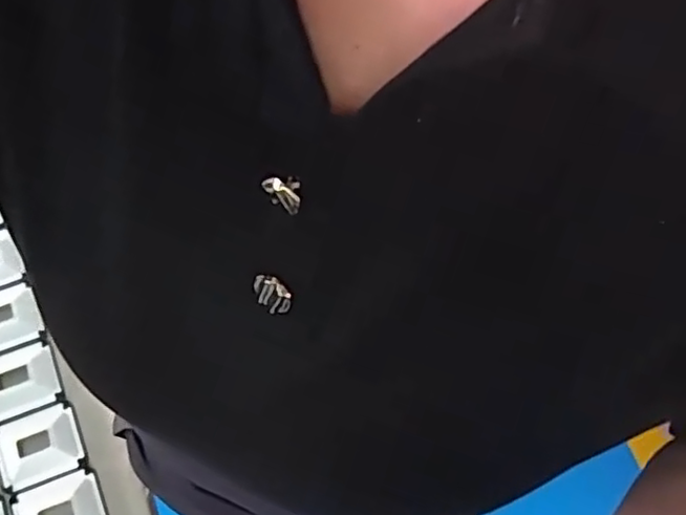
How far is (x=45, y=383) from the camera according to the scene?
598mm

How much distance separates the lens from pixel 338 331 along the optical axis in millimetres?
209

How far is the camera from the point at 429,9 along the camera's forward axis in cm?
16.8

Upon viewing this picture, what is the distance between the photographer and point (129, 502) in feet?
1.820

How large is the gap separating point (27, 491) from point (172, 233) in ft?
1.564

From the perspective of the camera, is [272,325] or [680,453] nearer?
[272,325]

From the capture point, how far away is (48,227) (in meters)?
0.231

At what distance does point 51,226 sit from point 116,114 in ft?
0.188

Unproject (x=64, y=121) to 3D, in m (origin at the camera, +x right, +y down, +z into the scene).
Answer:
(-0.091, -0.044, 0.209)

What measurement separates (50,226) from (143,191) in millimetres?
50

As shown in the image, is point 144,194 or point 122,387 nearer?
point 144,194

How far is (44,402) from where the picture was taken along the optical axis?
598 mm

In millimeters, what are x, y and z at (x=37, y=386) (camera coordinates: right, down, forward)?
(-295, 124, 596)

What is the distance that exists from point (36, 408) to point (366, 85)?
1.794 ft

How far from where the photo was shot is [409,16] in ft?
0.559

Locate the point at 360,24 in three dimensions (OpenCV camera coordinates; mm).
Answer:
(4, -59, 174)

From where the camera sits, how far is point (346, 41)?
0.177 m

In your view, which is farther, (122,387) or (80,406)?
(80,406)

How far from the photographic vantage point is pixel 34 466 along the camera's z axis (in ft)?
1.856

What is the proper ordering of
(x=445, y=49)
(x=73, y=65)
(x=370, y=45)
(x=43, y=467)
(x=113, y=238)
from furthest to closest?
1. (x=43, y=467)
2. (x=113, y=238)
3. (x=73, y=65)
4. (x=370, y=45)
5. (x=445, y=49)

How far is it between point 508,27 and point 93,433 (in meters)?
0.555

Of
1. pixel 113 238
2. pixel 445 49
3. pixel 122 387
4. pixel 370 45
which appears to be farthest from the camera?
pixel 122 387

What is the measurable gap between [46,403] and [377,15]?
55.7cm
